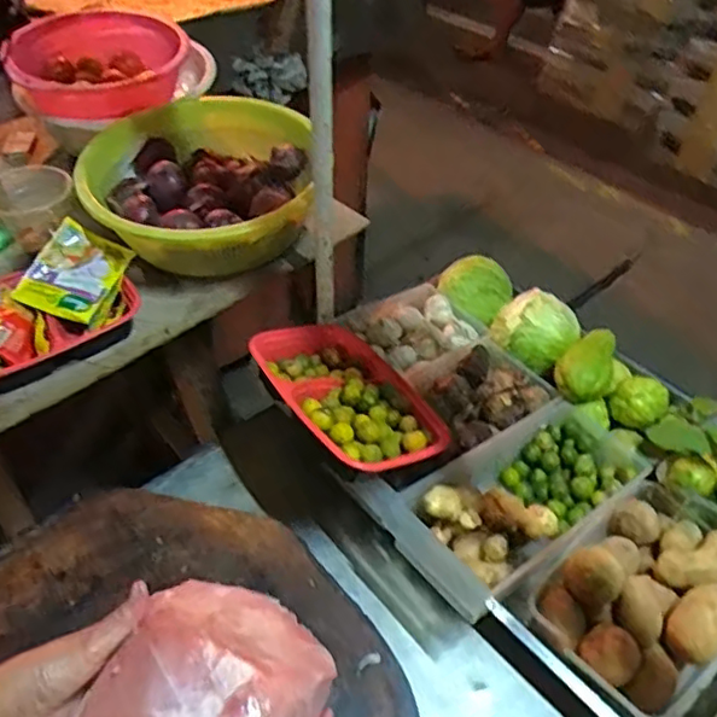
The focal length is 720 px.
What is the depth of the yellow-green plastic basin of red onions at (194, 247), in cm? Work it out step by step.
Edges: (73, 187), (312, 187)
Real size: about 29.2 cm
Size in pixels = 312 - 73 = 239 px
Distance = focal length * real size / size in pixels = 720 * 29.2 / 239 = 88.0 cm
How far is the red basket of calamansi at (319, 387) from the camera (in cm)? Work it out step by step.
Edges: (279, 328), (415, 464)
Real size: about 20.2 cm
Size in pixels = sqrt((415 - 279)^2 + (464 - 328)^2) = 192 px
Distance = focal length * real size / size in pixels = 720 * 20.2 / 192 = 75.8 cm
